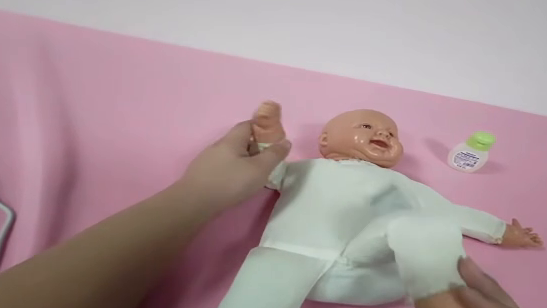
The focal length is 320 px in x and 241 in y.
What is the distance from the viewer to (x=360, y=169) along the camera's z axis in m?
0.38

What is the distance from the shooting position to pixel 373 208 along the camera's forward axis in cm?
32.6

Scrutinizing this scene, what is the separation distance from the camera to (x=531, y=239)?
367 mm

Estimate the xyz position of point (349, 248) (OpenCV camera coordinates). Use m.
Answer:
(0.068, 0.111, 0.284)

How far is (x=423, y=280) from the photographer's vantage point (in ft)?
0.66

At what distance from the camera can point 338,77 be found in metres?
0.67

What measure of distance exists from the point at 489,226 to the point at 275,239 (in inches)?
10.30

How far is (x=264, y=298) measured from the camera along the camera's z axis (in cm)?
26.0

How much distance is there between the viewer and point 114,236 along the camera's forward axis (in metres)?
0.28

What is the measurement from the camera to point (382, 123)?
0.41 metres

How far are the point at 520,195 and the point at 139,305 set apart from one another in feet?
1.80

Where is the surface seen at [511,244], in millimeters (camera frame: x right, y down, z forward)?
(303, 156, 364)

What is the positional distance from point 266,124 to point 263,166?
0.06m

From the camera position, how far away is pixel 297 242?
30.6cm

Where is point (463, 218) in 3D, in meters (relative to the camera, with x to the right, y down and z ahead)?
(0.231, 0.106, 0.358)
